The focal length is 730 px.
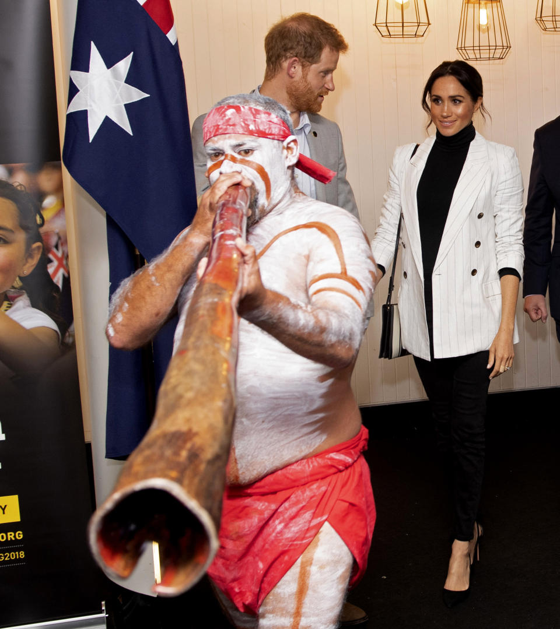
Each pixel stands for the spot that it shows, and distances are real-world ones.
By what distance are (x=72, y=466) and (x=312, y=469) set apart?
1.10 metres

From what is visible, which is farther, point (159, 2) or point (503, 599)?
point (503, 599)

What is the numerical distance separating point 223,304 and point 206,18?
11.3ft

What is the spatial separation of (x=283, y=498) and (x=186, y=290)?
400 millimetres

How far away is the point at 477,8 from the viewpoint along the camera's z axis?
4090 millimetres

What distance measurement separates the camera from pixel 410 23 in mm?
4035

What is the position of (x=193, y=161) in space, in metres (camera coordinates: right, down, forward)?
(-0.26, -0.47, 2.25)

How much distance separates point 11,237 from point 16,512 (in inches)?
31.1

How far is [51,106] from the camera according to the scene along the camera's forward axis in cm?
201

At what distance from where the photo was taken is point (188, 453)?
0.59 m

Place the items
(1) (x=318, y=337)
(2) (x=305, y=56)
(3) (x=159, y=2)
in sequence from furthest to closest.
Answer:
(2) (x=305, y=56), (3) (x=159, y=2), (1) (x=318, y=337)

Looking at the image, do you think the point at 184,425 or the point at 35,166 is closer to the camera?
the point at 184,425

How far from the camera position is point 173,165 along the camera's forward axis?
6.49 feet

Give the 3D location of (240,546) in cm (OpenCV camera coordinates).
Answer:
(-7, 41, 131)

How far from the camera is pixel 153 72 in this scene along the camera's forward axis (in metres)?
1.96

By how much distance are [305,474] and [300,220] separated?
0.44 m

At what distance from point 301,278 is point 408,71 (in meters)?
3.27

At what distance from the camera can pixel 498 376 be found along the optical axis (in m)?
4.53

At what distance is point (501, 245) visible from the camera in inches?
98.3

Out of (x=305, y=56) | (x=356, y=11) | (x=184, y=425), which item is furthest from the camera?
(x=356, y=11)

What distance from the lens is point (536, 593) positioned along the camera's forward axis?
2.51 metres

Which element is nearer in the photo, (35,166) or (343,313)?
(343,313)

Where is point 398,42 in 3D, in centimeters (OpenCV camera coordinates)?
(66, -152, 409)
